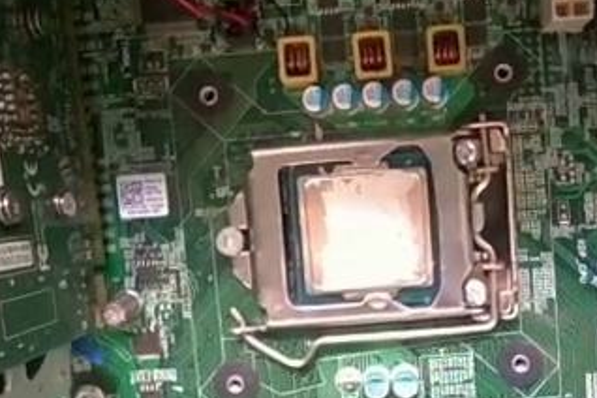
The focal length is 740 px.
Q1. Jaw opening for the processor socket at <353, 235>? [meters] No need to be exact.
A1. 0.05 m

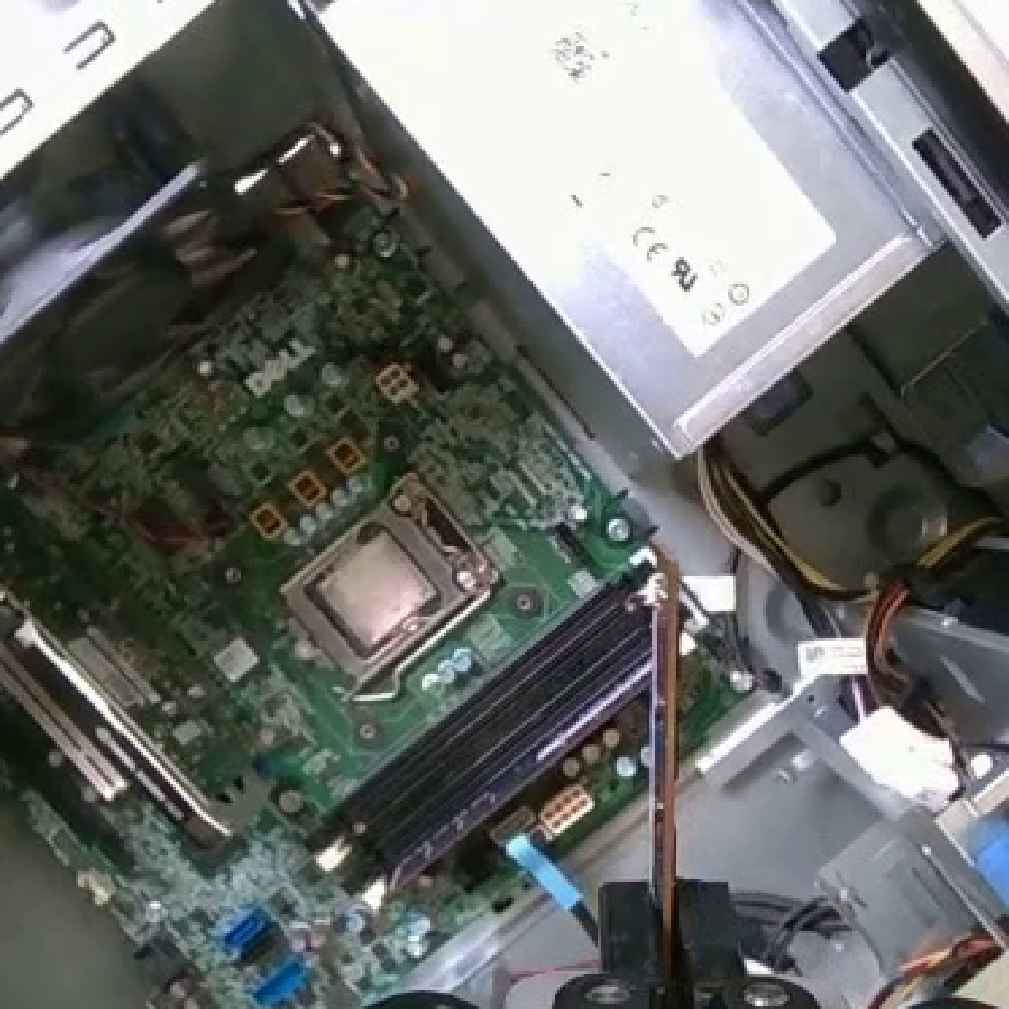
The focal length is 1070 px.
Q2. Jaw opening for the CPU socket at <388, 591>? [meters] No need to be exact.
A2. 0.07 m

